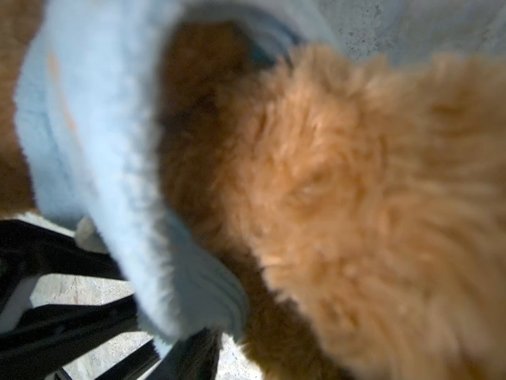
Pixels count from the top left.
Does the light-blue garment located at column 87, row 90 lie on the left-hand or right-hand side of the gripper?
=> The answer is left.
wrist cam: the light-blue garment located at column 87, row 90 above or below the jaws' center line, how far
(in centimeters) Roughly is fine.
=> Estimate: 8 cm up.
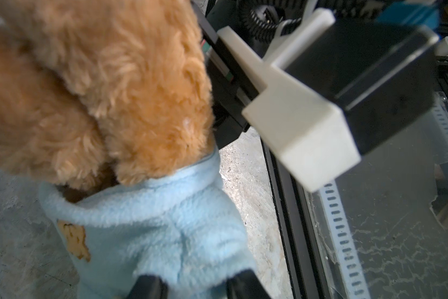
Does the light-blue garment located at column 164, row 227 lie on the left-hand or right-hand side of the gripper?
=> The answer is left.
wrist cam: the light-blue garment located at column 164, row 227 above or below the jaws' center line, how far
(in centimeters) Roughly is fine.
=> Estimate: 2 cm up.
